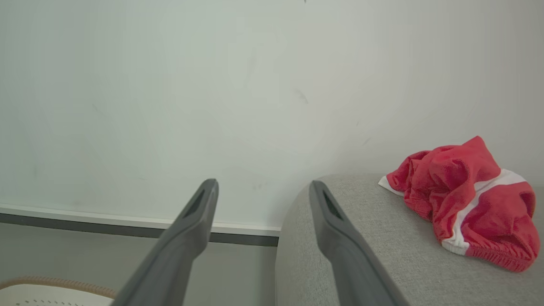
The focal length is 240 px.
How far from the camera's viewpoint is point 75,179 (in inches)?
21.99

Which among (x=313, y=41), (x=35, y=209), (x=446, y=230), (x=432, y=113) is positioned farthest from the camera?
(x=35, y=209)

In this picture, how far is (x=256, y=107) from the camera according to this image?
490 millimetres

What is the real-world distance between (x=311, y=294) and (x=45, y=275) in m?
0.66

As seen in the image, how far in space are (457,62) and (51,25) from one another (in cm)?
77.3

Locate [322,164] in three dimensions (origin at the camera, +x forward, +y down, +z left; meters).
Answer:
(0.555, 0.029, -0.120)

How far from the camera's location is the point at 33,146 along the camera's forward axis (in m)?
0.52

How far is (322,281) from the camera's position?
0.814 ft

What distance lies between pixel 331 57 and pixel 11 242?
3.088 feet

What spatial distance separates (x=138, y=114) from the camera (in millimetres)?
490

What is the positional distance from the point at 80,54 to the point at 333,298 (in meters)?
0.59

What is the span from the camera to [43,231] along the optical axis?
61.0 centimetres

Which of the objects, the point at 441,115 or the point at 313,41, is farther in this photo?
the point at 441,115

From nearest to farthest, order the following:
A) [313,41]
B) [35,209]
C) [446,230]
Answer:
[446,230] → [313,41] → [35,209]

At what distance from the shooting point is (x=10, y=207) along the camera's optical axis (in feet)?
1.92

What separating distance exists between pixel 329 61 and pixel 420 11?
0.18 meters

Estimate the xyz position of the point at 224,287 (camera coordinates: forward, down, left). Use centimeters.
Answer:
(53.9, 33.1, 11.8)

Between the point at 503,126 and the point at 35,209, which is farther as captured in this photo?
the point at 35,209

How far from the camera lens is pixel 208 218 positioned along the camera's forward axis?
8.8cm

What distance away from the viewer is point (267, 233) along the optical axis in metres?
0.64

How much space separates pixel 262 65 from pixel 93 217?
606mm

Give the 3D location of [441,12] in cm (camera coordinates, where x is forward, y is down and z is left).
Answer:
(42.0, -25.2, -30.1)

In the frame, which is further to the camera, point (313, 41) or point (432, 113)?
point (432, 113)
